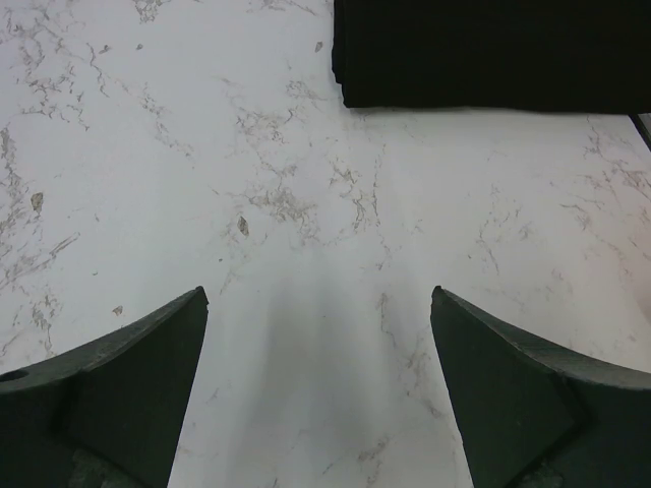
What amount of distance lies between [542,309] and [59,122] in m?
0.33

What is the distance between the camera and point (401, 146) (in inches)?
10.58

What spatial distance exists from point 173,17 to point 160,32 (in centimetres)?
2.1

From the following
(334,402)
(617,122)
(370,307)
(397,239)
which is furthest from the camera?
(617,122)

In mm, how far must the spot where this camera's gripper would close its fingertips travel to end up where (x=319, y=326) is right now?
62

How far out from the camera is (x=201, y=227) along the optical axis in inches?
9.21

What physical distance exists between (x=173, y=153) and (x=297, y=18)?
0.561ft

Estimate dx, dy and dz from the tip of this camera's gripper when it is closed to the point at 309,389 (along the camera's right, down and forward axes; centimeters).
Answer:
(-0.5, 4.9, 4.3)

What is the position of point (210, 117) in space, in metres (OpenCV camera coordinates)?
(-0.080, -0.089, 0.278)

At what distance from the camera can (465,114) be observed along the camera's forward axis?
285 mm

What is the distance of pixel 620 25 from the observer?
0.937 feet

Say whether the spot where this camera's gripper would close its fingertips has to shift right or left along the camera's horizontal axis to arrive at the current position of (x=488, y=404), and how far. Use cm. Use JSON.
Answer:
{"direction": "right", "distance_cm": 4.4}

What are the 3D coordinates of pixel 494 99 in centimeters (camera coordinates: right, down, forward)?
(11.8, -10.1, 27.3)

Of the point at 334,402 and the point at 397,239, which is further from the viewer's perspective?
the point at 397,239

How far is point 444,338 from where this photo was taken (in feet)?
0.45

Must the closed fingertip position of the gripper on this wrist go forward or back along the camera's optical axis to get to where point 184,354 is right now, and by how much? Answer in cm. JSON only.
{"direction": "back", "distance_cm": 2.4}

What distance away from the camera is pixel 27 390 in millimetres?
61

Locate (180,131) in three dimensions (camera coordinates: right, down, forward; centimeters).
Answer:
(-9.8, -7.7, 27.1)

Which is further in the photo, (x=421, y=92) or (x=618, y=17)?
(x=618, y=17)

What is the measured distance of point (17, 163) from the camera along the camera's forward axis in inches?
10.02

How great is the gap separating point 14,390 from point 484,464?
10.5 cm

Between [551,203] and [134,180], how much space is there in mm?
264

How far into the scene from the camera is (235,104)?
0.28m

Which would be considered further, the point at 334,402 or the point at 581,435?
the point at 334,402

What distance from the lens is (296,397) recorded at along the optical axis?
0.19 metres

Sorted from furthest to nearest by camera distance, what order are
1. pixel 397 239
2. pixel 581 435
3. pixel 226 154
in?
pixel 226 154
pixel 397 239
pixel 581 435

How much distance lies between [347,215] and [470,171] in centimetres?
8.9
